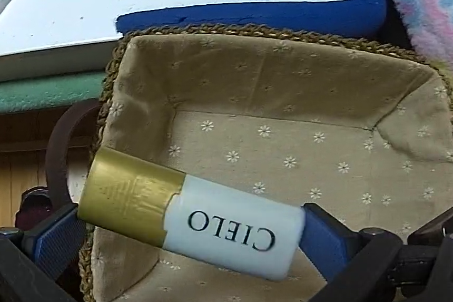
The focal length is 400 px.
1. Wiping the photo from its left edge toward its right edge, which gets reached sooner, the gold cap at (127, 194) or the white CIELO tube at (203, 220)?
the gold cap
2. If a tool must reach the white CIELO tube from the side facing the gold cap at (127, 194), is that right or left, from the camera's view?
left
